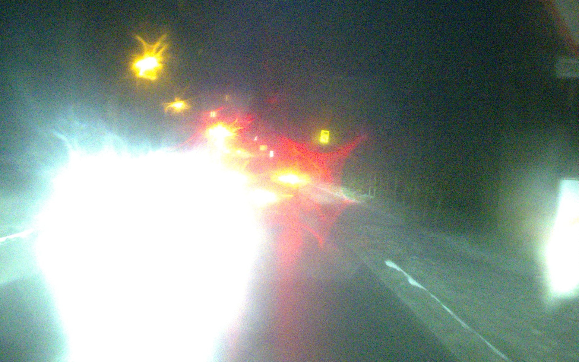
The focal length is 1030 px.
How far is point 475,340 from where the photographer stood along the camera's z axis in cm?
857

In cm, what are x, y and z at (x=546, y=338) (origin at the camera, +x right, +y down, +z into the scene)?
(210, 129, 836)

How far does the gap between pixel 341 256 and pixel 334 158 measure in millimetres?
39115

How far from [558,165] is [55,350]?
1059 cm

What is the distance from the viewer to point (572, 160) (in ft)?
52.2

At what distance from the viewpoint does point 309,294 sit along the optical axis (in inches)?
478

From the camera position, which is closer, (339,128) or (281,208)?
(281,208)

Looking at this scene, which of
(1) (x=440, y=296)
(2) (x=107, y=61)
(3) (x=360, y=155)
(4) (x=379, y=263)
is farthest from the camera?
(3) (x=360, y=155)

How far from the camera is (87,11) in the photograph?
128 ft

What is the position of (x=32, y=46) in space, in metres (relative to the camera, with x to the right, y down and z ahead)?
(-8.83, -4.49, 35.79)

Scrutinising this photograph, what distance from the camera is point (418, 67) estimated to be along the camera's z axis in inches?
1802

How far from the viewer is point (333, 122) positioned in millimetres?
55426

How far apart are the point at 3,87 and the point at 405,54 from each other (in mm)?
18537

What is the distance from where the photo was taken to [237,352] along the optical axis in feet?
27.1

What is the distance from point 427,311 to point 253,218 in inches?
558

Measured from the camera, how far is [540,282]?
11.9m

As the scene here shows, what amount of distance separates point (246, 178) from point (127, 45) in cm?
2472

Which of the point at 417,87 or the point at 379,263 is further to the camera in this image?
the point at 417,87

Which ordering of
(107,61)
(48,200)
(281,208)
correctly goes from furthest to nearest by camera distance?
1. (107,61)
2. (48,200)
3. (281,208)

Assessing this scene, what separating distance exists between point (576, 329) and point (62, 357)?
4.24 meters

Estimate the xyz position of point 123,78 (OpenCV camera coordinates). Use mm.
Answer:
(-7621, -4567, 47944)

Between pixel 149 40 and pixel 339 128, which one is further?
pixel 339 128

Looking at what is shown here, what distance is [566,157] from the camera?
53.2 ft
